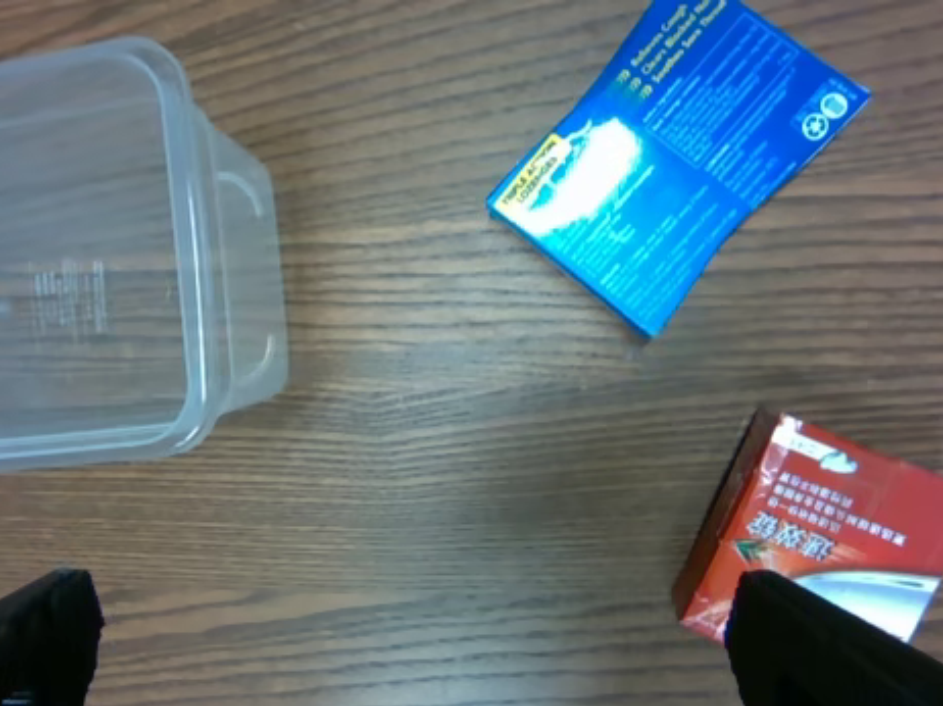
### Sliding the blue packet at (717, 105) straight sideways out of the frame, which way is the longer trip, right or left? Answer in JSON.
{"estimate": "left"}

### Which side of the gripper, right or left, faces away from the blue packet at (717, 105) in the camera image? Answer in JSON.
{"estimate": "left"}

